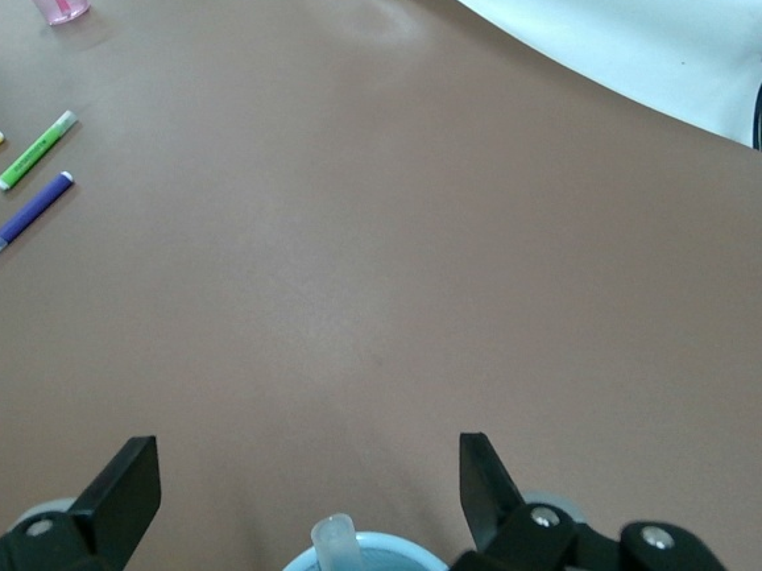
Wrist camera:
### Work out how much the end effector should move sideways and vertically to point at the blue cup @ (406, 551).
Right: 34 mm and down: 50 mm

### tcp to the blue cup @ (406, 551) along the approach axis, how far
15 mm

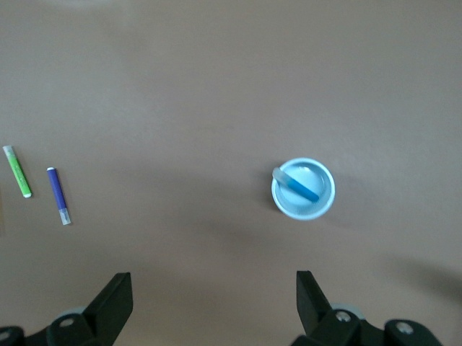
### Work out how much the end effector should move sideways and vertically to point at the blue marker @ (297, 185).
Right: 115 mm and up: 10 mm

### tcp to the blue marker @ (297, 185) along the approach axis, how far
274 mm

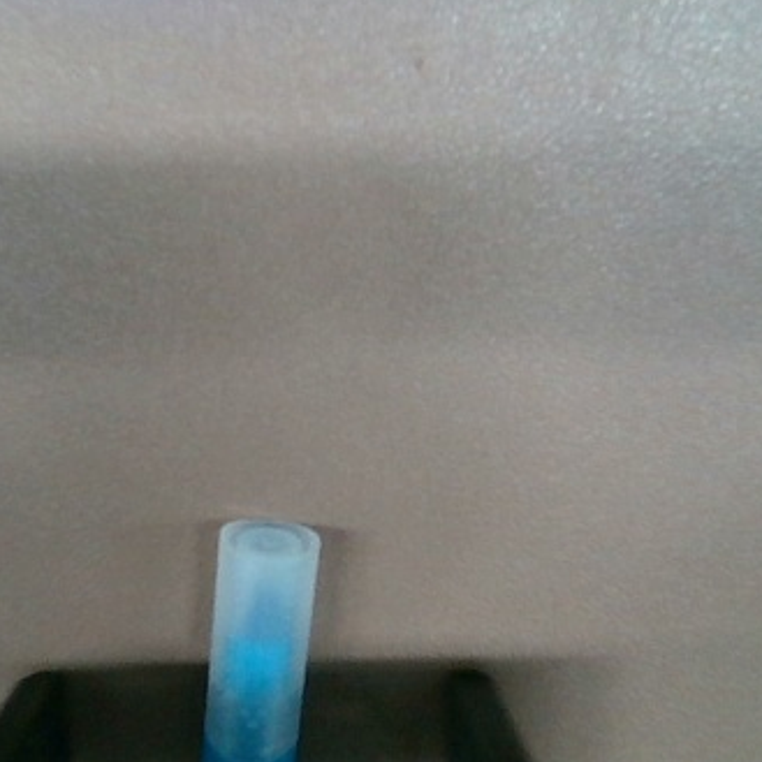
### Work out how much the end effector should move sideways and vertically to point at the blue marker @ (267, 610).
Right: 3 mm and up: 29 mm

